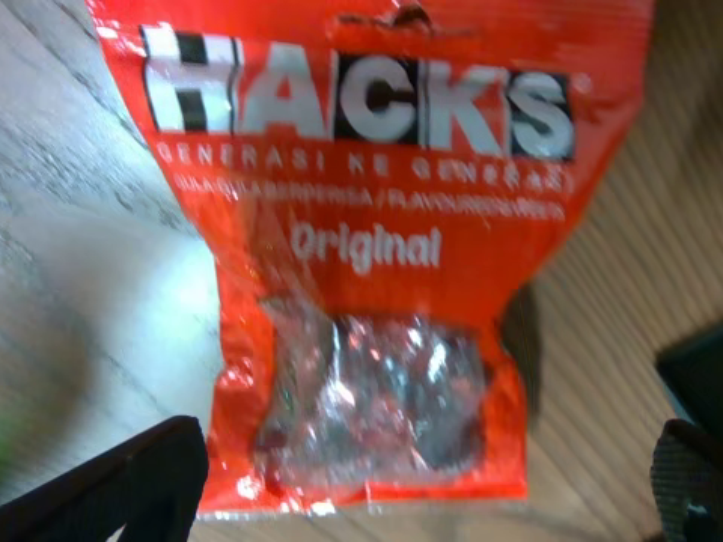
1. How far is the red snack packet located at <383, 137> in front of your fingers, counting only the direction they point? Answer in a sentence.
In the gripper's forward direction, the gap from the tips to the red snack packet located at <383, 137> measures 0.027m.
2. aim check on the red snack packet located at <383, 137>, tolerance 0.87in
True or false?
false
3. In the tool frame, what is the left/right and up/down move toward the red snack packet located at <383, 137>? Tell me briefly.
You'd move 0.007m to the left and 0.054m up.
